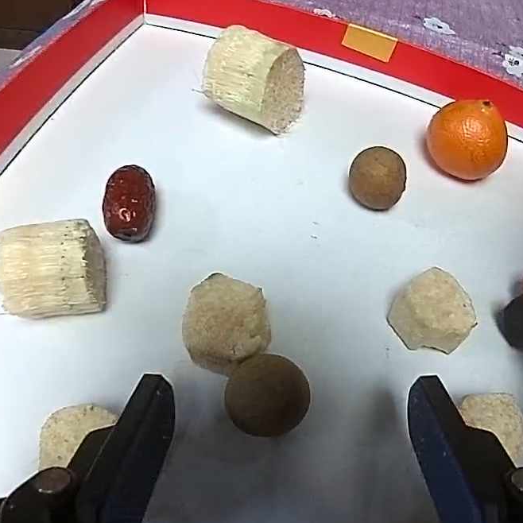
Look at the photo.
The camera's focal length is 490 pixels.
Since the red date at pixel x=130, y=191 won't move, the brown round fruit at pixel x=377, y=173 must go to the left in the image to meet it.
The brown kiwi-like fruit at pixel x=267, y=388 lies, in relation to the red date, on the right side of it in the image.
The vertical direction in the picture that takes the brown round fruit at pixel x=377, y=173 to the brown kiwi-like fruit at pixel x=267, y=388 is down.
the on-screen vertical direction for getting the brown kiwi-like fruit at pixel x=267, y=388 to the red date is up
